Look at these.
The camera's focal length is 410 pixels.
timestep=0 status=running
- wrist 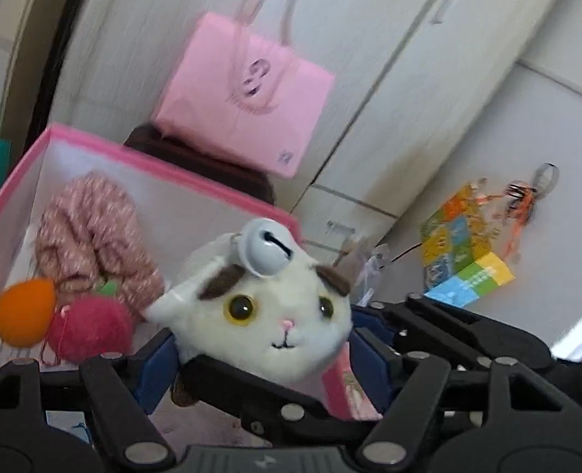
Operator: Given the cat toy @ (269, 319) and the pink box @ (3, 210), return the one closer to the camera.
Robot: the cat toy
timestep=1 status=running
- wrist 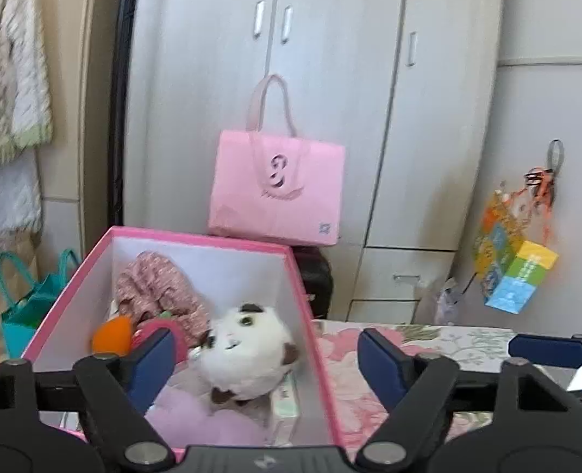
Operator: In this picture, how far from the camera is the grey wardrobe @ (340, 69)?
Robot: 99.5 cm
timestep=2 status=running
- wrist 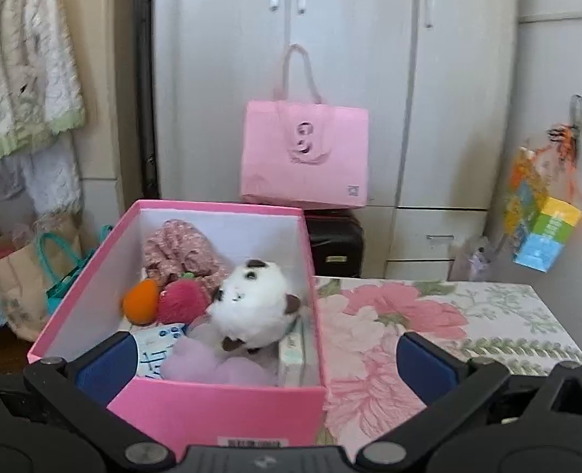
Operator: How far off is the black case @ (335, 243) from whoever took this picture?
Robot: 98.5 cm
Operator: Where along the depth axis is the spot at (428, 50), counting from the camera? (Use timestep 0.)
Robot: 90.3 cm
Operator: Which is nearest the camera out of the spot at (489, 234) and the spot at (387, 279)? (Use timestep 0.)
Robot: the spot at (489, 234)
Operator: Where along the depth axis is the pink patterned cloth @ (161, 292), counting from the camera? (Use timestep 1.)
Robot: 41.0 cm
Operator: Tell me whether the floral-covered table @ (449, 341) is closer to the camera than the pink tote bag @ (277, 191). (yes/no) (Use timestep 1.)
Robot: yes
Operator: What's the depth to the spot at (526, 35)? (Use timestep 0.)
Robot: 90.5 cm
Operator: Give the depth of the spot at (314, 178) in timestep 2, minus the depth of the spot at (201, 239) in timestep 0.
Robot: 67.2 cm
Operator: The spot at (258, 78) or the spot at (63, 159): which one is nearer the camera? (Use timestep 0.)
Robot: the spot at (63, 159)
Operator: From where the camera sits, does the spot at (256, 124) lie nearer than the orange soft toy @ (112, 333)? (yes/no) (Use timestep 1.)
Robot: no
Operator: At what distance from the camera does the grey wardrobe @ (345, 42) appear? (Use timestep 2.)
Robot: 97.7 cm
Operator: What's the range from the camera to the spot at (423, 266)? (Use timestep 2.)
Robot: 131.3 cm
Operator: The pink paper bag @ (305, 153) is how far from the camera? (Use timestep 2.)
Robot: 98.8 cm
